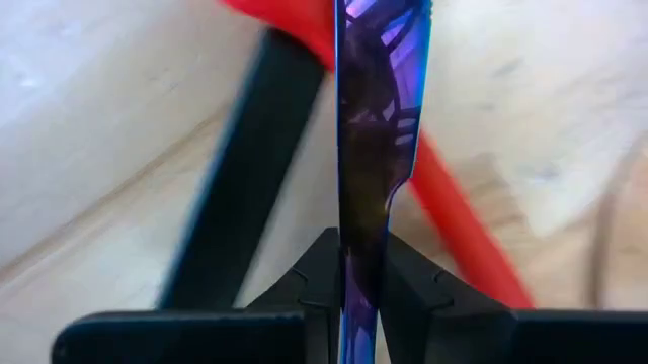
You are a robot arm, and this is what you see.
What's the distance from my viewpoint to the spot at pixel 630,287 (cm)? 13 cm
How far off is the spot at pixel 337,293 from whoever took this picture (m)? 0.08 m
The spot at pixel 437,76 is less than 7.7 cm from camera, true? no
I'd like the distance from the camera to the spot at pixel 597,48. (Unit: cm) 11 cm
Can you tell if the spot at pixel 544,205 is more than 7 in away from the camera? no
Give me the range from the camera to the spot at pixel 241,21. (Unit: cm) 9 cm
